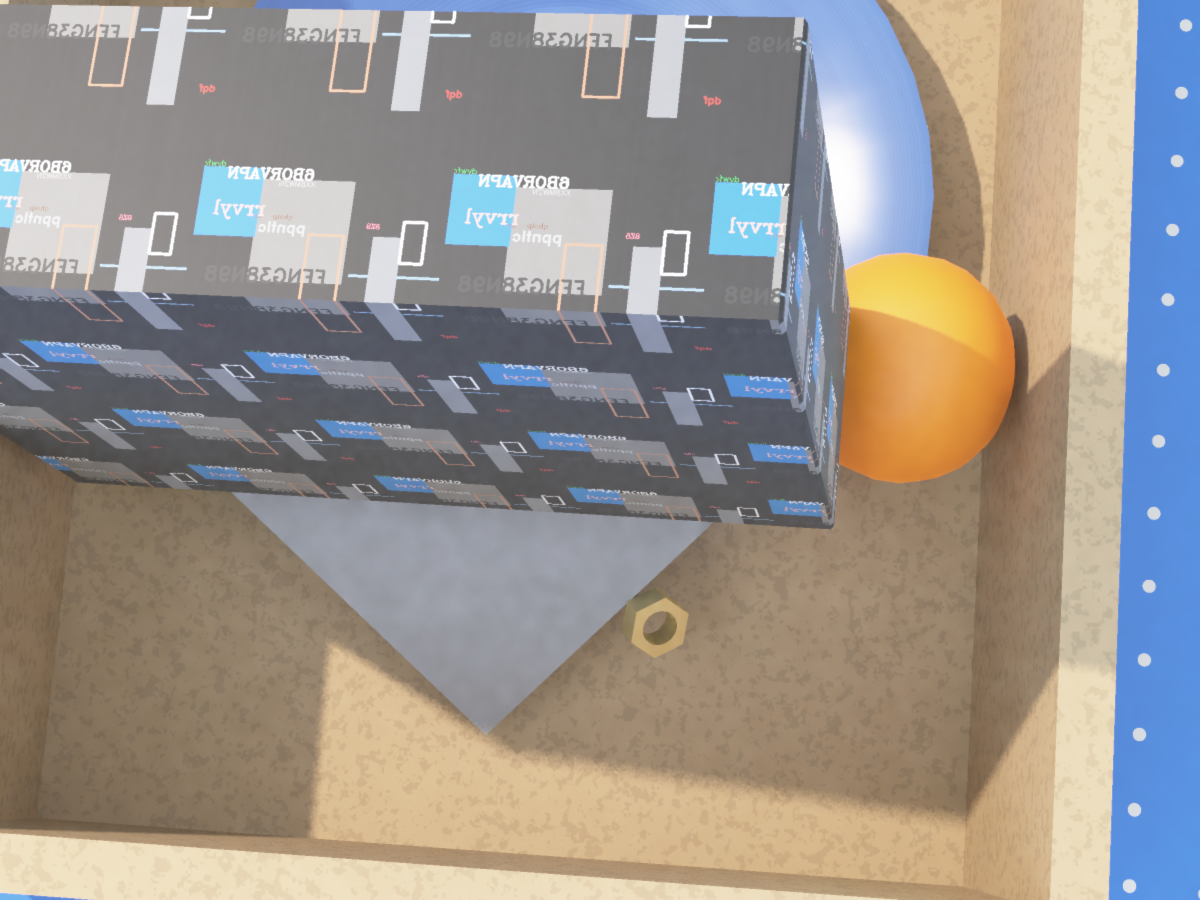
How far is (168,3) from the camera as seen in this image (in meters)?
0.648

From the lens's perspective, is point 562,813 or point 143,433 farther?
point 562,813

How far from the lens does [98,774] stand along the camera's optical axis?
61.0cm

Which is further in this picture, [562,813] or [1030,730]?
[562,813]

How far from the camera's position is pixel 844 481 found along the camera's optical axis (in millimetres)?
624

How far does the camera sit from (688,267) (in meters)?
0.386

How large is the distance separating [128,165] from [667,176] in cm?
10.9

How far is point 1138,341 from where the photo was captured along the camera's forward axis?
0.635 metres

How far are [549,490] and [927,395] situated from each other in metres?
0.103

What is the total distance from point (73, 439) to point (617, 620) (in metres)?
0.174

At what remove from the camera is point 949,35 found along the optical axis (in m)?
0.647

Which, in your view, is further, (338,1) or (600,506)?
(338,1)

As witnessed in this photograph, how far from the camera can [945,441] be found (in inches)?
21.69

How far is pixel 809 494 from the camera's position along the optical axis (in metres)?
0.505

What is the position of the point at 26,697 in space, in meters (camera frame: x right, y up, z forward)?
(-0.163, -0.070, 0.588)

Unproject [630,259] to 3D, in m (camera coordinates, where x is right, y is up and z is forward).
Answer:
(0.006, 0.036, 0.389)

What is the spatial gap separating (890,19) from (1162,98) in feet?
0.291
